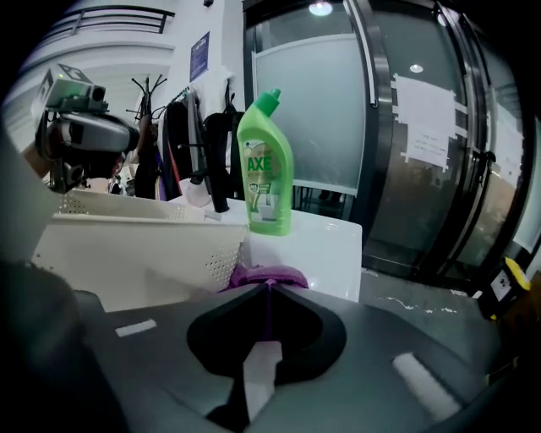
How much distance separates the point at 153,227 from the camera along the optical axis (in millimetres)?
100

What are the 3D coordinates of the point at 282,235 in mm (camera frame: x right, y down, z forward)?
(24, 28, 235)

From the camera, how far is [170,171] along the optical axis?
71.8 cm

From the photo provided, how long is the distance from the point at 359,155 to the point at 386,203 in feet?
1.301

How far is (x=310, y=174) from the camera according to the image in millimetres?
994

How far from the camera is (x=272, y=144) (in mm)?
163

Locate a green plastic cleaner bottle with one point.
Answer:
[265, 165]

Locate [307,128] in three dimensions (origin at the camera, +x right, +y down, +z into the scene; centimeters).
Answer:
(28.7, -70.0, 84.0)

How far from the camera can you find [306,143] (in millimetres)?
895

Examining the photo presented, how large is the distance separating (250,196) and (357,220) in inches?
36.30

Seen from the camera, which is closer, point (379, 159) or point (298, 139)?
point (379, 159)

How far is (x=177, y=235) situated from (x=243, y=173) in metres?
0.135

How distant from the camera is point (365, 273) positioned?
3.250 ft

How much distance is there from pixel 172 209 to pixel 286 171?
1.085 ft

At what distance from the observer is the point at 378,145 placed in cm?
57.4

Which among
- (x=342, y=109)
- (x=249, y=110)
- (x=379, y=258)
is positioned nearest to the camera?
(x=249, y=110)

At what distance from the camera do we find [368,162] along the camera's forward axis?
654mm

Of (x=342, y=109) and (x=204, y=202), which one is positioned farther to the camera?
(x=342, y=109)
